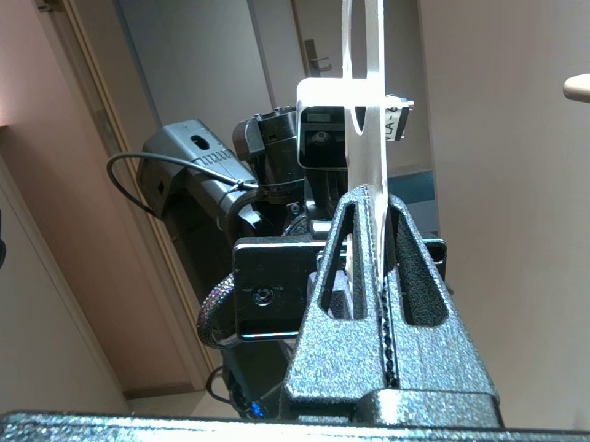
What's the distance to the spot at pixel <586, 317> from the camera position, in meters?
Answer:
~0.44 m
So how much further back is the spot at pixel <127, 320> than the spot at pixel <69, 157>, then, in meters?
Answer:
~0.32 m
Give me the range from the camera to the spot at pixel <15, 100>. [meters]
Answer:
~1.16 m
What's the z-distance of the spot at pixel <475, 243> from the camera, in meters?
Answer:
~0.80 m
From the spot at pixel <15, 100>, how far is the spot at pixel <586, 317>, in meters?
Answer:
~1.40 m
